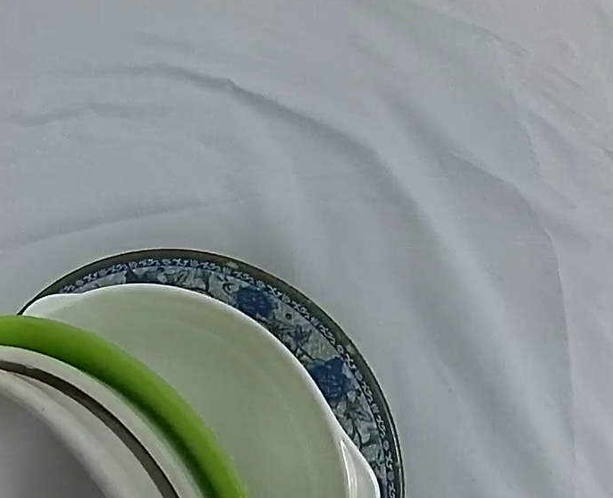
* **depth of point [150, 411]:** 0.09 meters.
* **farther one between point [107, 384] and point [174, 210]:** Point [174, 210].
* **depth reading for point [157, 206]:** 0.23 meters.
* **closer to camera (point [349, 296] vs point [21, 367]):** Point [21, 367].
